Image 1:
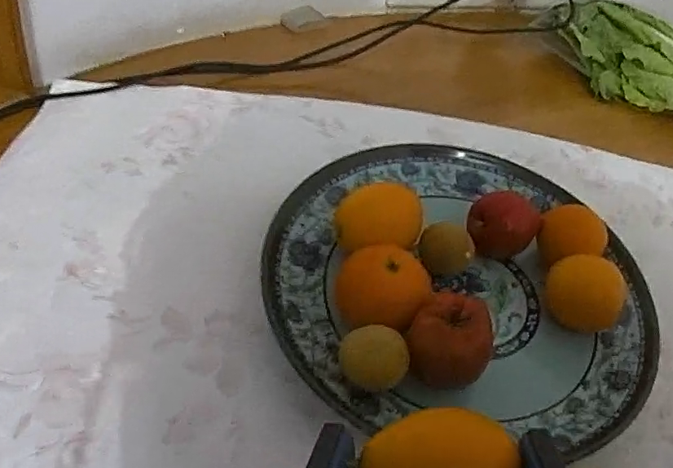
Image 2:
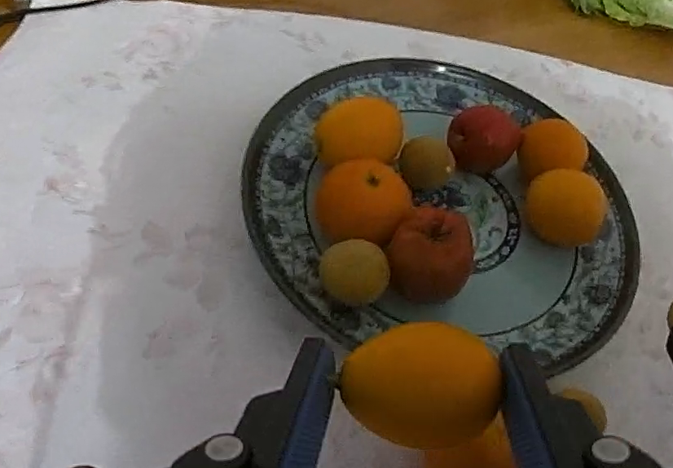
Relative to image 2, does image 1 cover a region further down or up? Up
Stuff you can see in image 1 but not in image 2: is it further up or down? Up
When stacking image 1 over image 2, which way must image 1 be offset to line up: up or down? Up
